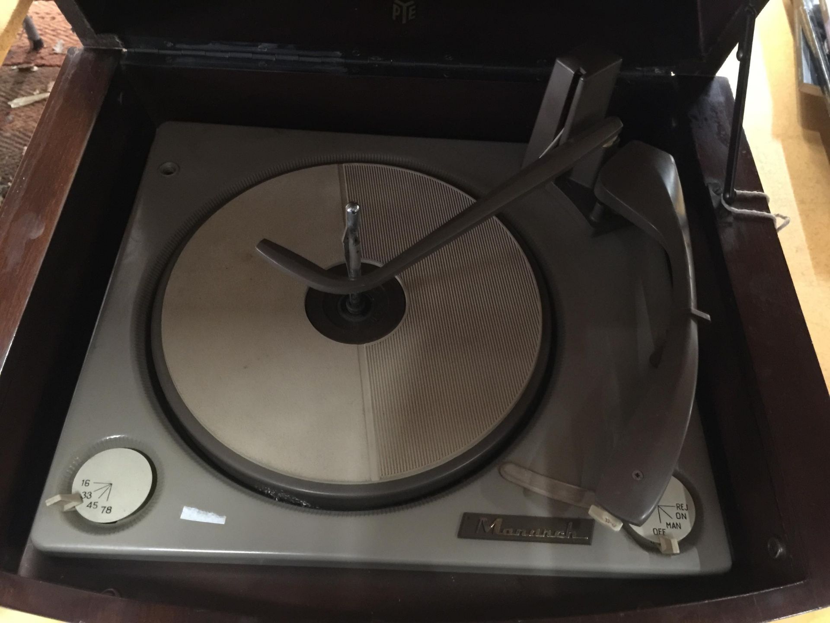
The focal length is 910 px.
Question: How wide is the circular platter mat at (330,383), so I know how far to open the claw?
Answer: approximately 21.5 centimetres

Question: What is the real-world size of the turntable at (395,358) at its longest?
Answer: approximately 32.9 centimetres

Question: Determine the length of the speed selector dial at (109,486).
Answer: approximately 5.7 centimetres

Question: how long the dark brown plastic arm at (675,370) in real life
Answer: approximately 18.6 centimetres

